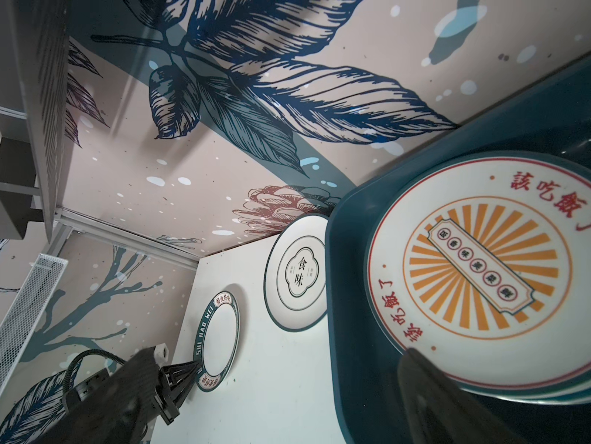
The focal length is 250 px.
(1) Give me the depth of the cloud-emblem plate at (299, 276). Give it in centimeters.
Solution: 41.8
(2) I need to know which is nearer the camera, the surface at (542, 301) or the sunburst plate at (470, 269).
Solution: surface at (542, 301)
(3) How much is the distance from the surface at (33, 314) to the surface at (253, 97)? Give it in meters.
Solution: 0.656
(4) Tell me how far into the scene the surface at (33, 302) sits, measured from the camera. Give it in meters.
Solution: 0.505
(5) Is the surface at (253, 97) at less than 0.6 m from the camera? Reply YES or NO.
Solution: YES
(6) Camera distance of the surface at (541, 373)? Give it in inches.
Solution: 6.5
